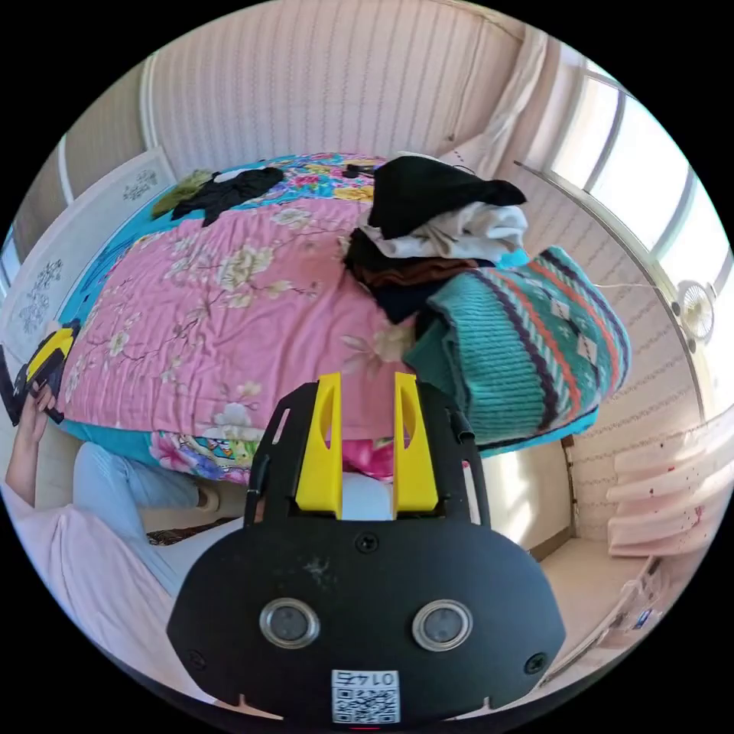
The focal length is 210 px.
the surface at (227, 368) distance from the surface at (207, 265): 0.391 metres
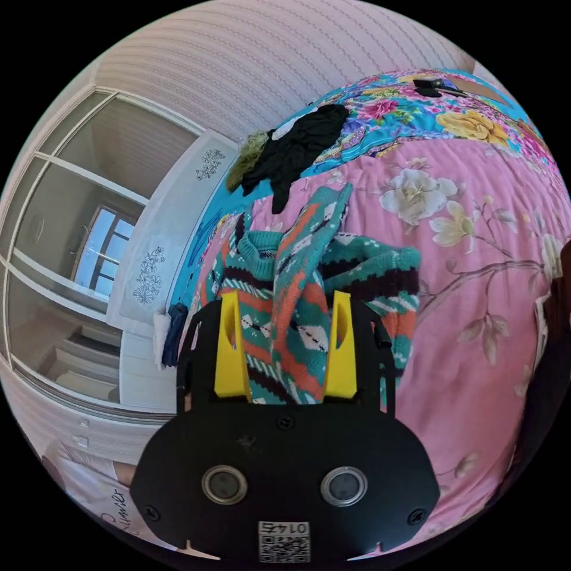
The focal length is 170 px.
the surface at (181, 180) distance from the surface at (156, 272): 0.781 metres
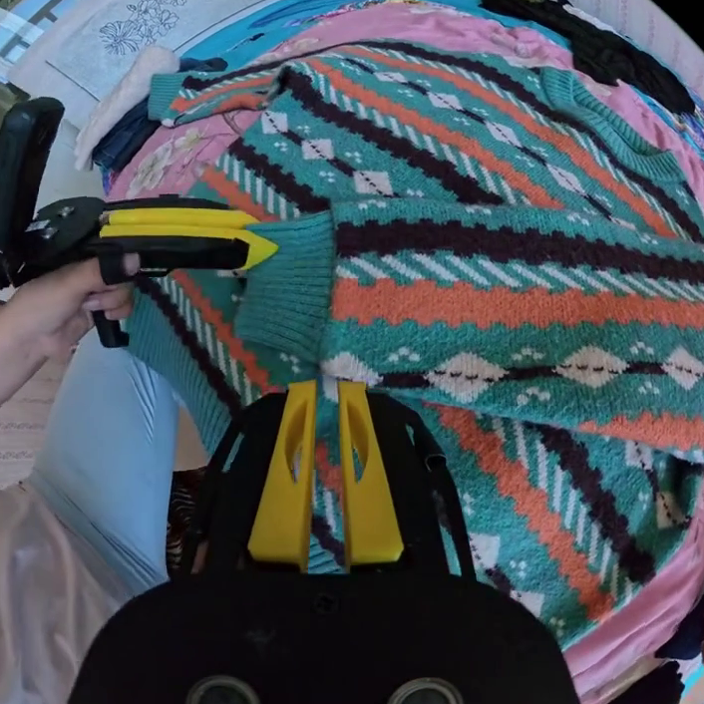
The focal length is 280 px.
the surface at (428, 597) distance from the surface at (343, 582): 0.017 metres
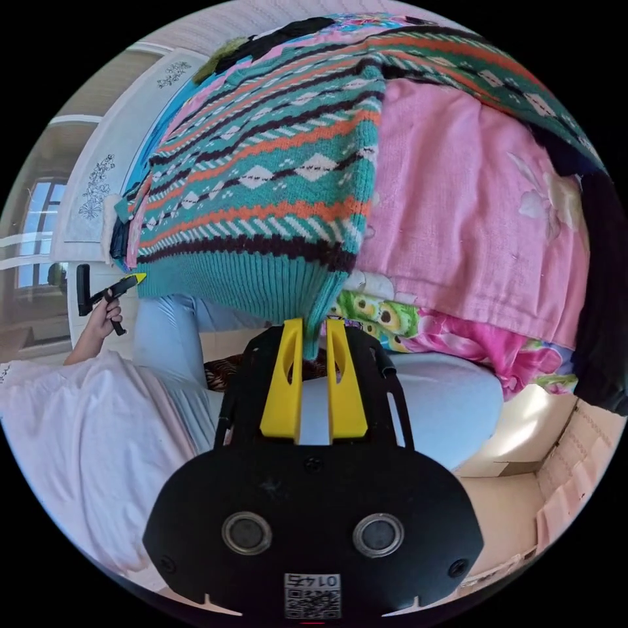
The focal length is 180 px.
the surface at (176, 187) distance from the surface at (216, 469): 0.468 metres
